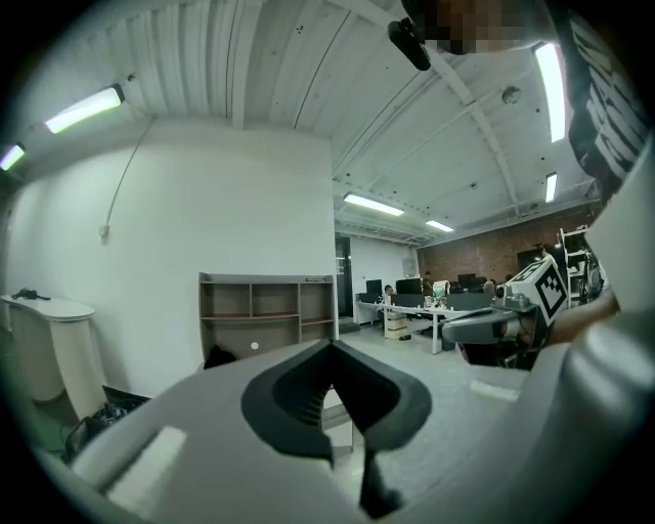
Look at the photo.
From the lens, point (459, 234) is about 390 centimeters away.
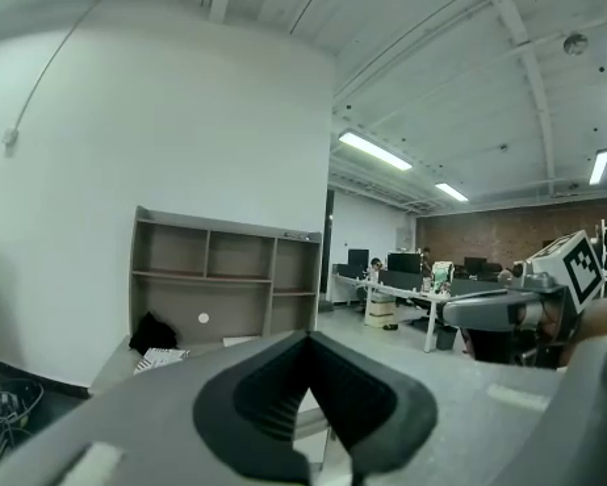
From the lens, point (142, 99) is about 71 centimeters away.
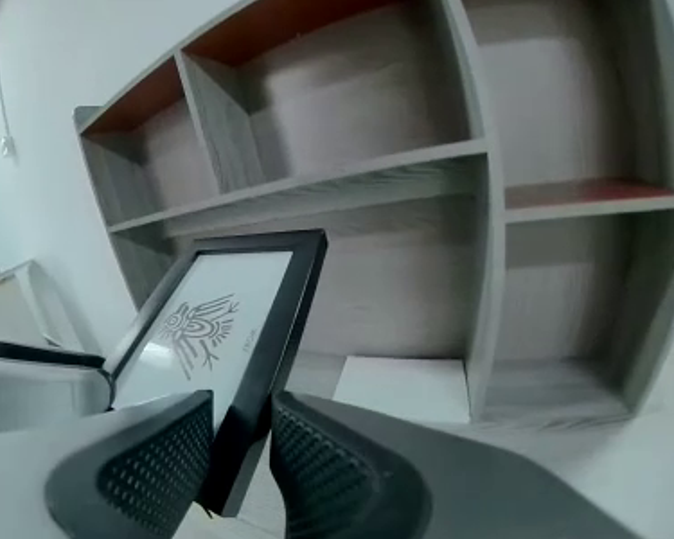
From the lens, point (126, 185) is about 44 centimeters away.
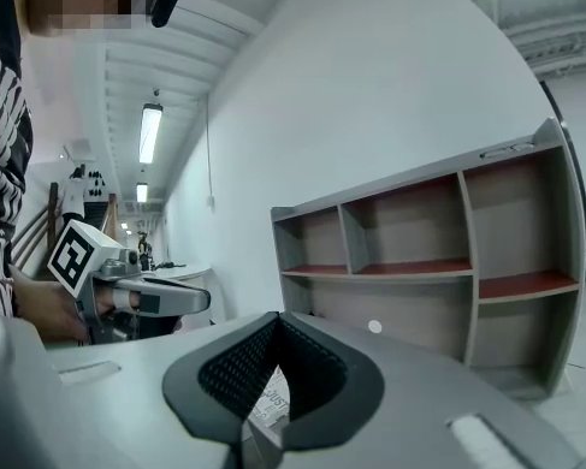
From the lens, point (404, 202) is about 48 centimeters away.
